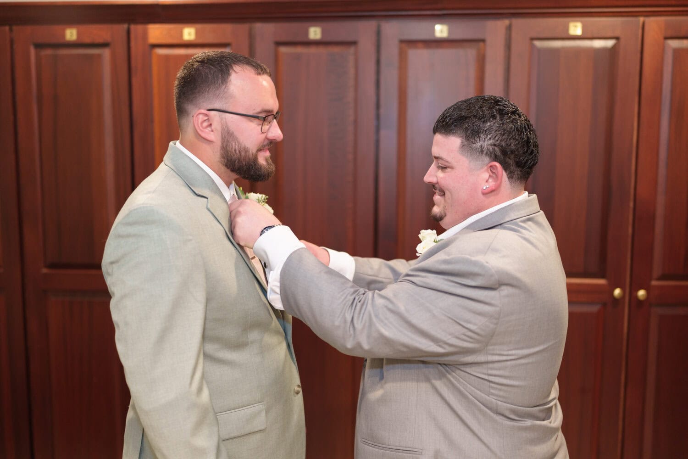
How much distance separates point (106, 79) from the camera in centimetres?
257

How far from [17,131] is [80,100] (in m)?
0.34

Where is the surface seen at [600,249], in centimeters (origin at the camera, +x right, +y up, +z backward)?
(115, -9, -253)

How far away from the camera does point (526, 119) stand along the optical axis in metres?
1.40

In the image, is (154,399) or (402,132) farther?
(402,132)

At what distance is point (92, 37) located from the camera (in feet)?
8.36

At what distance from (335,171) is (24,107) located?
1.46 m

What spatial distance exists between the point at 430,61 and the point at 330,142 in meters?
0.56

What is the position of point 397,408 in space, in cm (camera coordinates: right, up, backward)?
(14, -46, -143)

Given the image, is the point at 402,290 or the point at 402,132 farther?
the point at 402,132

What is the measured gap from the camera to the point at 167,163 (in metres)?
1.48

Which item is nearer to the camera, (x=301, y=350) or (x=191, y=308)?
(x=191, y=308)

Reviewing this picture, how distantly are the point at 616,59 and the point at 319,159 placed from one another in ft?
4.43

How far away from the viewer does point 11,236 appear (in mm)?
2664

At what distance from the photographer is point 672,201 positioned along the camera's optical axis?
248 centimetres

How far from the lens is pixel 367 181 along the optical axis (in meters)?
2.55

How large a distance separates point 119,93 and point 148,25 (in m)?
0.33

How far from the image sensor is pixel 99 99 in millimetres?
2580

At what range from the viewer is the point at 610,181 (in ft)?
8.14

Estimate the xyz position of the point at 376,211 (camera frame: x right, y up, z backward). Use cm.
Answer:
(15, 8, -259)

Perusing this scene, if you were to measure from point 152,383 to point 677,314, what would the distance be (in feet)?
7.56
